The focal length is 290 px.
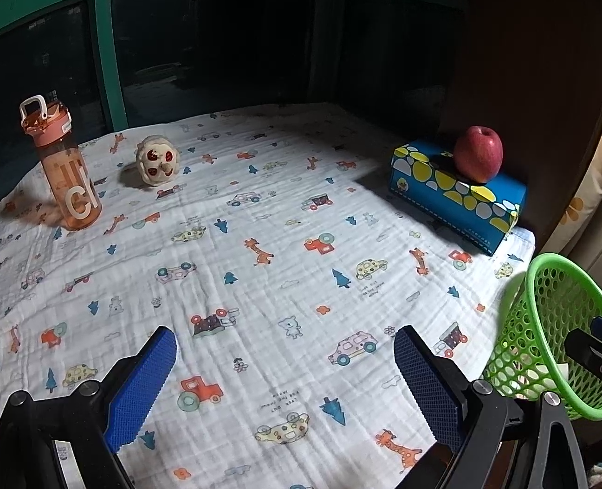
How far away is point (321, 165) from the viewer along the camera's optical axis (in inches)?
21.39

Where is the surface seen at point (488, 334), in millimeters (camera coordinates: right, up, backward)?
(230, -107, -282)

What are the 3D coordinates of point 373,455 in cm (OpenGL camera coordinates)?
(6.7, -18.3, -19.4)

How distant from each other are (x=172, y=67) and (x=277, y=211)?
1.517 ft

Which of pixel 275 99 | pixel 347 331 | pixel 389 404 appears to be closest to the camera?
pixel 389 404

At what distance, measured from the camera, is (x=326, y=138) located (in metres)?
0.644

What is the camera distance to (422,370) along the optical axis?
0.087 meters

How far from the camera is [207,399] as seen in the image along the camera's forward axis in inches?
8.95

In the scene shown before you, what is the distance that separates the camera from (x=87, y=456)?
0.122 ft

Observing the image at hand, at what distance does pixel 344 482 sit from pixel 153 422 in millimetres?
179

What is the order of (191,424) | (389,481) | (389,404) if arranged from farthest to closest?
(389,404), (191,424), (389,481)

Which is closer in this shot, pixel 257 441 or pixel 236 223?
pixel 257 441

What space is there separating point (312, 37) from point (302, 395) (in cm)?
89.6

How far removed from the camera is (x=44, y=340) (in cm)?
23.2

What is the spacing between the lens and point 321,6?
632 millimetres

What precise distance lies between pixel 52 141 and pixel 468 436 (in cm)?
48.9

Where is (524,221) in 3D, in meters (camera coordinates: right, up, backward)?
(0.437, 0.046, -0.429)

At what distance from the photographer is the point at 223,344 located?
272 millimetres

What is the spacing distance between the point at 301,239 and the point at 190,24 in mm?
574

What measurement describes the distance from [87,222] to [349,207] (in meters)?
0.437

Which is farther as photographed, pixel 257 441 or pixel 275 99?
pixel 275 99

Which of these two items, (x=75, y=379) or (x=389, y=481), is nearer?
(x=389, y=481)

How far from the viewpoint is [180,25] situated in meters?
0.469
